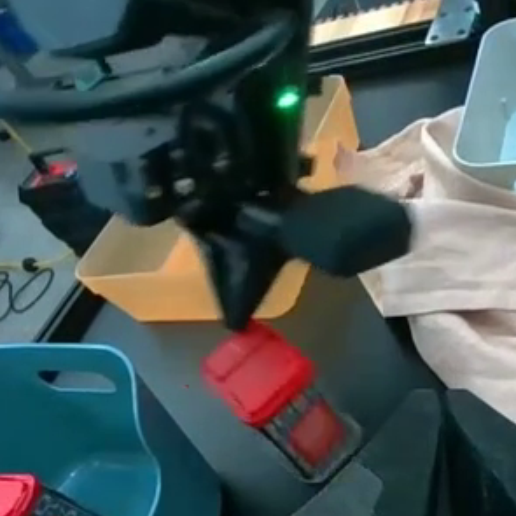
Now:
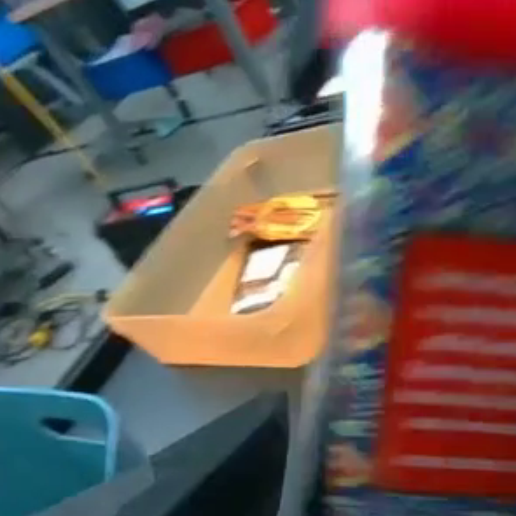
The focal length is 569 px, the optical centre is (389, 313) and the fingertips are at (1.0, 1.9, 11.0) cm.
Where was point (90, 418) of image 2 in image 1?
[98, 369]
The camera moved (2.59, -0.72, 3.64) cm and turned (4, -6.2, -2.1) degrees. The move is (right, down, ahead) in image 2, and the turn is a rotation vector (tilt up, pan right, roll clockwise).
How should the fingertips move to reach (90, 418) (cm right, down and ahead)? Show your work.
Match in image 1: (98, 369)
Lens distortion: small
Corrected for the turn = (98, 369) rotated by (-4, 6.2, 2.1) degrees = (167, 397)
Disparity in x = 167 - 90 = 77 px
Pixels from centre = 167 - 389 = -222 px
Depth = (focal length * move right - pixels from centre * move ahead) / disparity = (569 * 2.59 - (-222) * 3.64) / 77 = (1473.71 - (-808.08)) / 77 = 2281.79 / 77 = 29.6 cm
Right of the camera ≈ -15.8 cm
Down from the camera ≈ 5.6 cm
From the fingertips = (right, down, depth) - fingertips = (-15.8, 5.6, 29.6) - (1.0, 1.9, 11.0) = (-16.8, 3.7, 18.6) cm
Between the fingers? no
